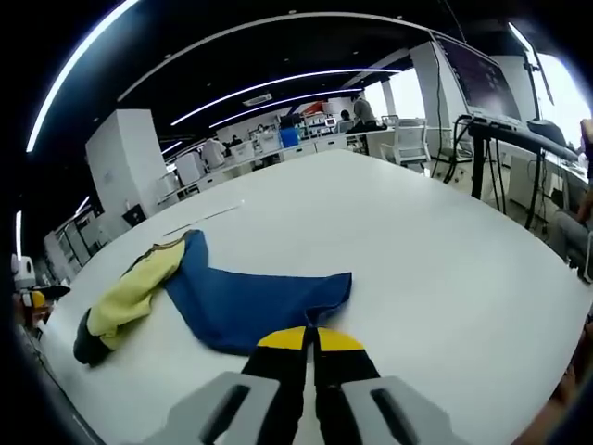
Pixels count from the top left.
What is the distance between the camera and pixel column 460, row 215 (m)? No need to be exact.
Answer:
0.21
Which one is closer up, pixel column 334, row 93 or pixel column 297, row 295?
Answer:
pixel column 297, row 295
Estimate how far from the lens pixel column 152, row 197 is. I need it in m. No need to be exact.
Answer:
2.32
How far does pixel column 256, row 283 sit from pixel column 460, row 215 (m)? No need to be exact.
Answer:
0.28
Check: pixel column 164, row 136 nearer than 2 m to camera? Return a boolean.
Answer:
false
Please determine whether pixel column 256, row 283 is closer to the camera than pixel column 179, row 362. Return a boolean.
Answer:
false
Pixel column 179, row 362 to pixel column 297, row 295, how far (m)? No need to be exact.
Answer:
0.14
